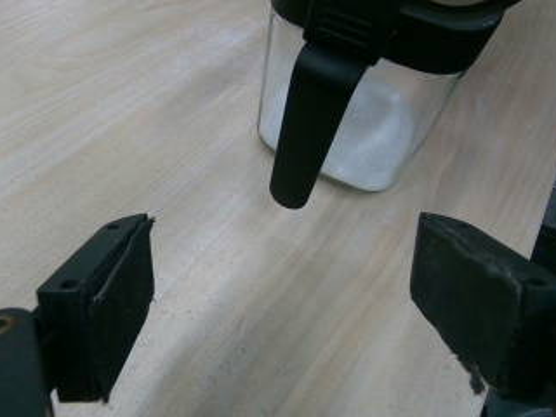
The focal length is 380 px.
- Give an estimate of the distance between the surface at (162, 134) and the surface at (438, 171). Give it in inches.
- around 5.5 in
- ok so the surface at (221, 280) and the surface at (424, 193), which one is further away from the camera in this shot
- the surface at (424, 193)
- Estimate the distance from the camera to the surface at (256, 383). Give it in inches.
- around 4.9 in
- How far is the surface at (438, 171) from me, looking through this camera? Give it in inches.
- around 7.6 in
